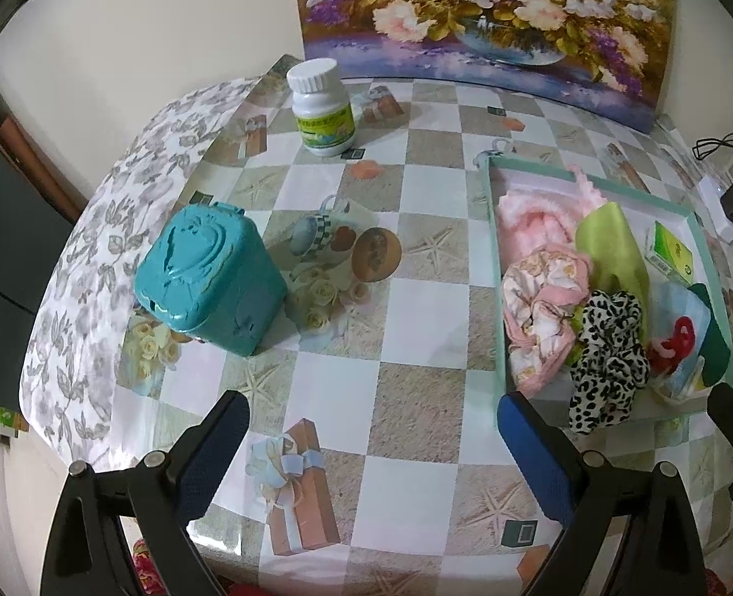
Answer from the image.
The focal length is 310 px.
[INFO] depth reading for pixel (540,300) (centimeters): 17.4
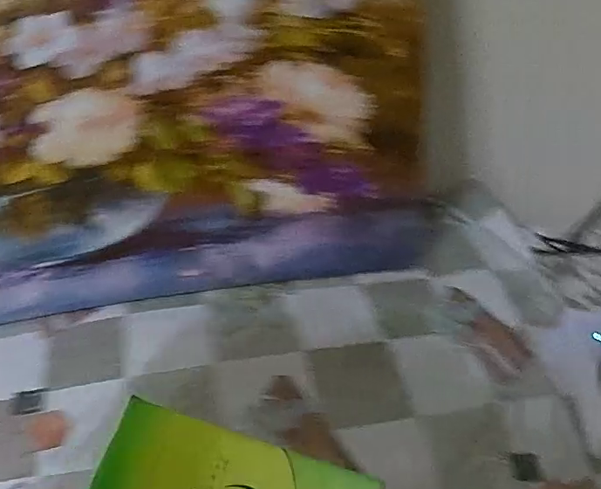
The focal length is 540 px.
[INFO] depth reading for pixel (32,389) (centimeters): 33.1
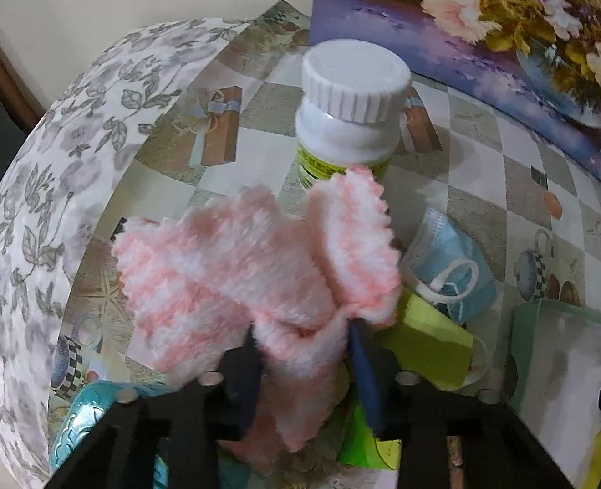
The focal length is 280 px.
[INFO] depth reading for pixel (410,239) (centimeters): 18.2
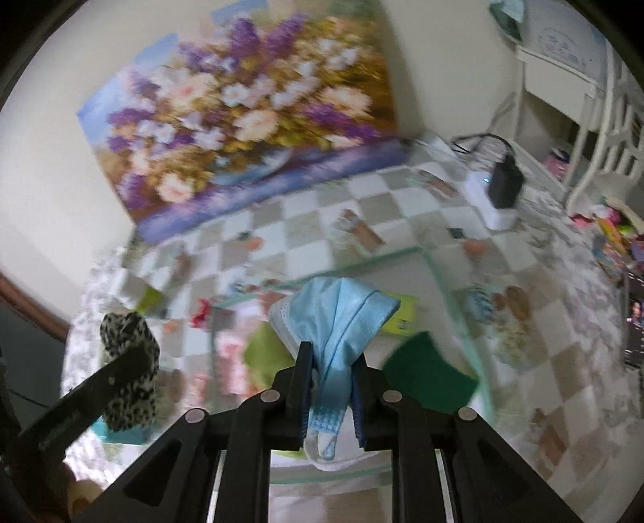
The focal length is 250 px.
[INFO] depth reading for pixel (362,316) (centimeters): 11.0
